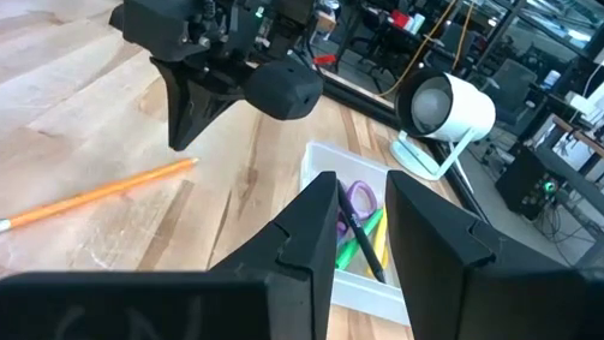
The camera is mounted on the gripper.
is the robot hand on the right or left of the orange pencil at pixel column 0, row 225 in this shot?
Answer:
right
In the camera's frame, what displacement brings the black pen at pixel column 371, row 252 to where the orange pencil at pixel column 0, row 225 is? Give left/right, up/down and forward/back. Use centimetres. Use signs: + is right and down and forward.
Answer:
(-24, -6, -13)
